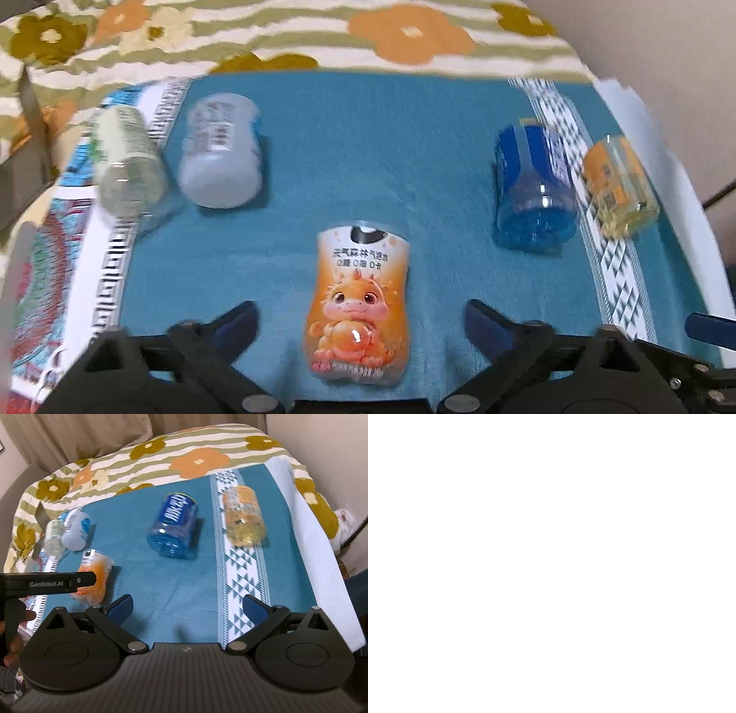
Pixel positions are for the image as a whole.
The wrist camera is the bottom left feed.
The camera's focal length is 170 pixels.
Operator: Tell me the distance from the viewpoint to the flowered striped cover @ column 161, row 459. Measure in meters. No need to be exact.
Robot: 0.83 meters
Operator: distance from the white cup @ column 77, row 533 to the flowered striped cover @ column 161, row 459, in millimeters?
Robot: 711 millimeters
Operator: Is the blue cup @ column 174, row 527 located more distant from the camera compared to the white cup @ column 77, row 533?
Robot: no
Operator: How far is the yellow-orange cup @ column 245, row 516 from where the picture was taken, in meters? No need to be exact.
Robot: 0.22 meters
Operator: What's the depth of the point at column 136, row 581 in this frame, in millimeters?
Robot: 273 millimeters
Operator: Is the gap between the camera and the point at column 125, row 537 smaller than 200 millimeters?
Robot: no
